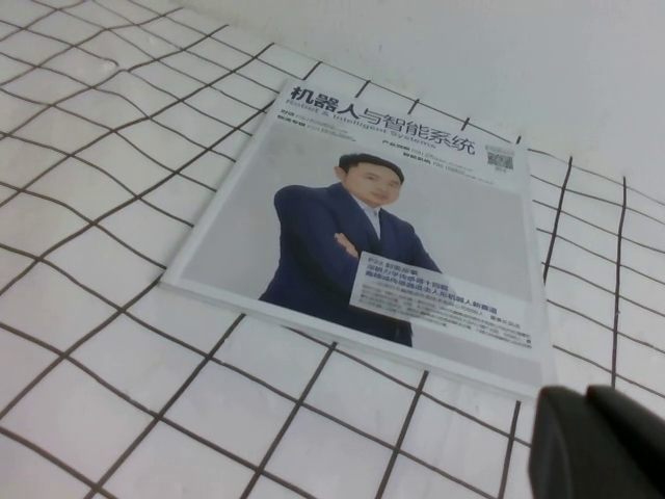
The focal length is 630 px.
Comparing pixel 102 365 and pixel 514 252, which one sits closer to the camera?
pixel 102 365

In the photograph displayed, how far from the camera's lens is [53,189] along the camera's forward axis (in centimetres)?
36.0

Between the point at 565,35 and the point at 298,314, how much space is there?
1.124 feet

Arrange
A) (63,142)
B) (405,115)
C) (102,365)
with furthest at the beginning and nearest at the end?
1. (405,115)
2. (63,142)
3. (102,365)

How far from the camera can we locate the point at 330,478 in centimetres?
26.5

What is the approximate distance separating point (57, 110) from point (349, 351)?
0.261 m

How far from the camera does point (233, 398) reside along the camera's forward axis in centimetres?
28.3

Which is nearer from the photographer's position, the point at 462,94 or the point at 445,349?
the point at 445,349

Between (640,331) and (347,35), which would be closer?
(640,331)

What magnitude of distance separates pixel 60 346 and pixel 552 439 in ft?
0.770

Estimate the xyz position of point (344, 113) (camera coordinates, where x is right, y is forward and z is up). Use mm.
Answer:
(11, 522, 124)

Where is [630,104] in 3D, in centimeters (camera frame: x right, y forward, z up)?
(24.6, 52.2, 13.0)

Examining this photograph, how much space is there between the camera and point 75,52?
48.9 centimetres

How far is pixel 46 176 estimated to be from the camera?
1.204 feet

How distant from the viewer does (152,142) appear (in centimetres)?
42.3

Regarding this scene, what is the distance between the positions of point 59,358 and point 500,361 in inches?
8.66

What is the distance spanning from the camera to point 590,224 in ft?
1.589

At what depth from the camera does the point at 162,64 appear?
1.672ft

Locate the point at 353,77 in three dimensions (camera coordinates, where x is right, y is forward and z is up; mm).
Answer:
(21, 581, 171)

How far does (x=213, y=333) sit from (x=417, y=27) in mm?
362

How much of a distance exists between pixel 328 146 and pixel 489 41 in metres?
0.176

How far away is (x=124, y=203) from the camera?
1.205 feet

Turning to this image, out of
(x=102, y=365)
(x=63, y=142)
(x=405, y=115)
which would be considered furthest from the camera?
(x=405, y=115)
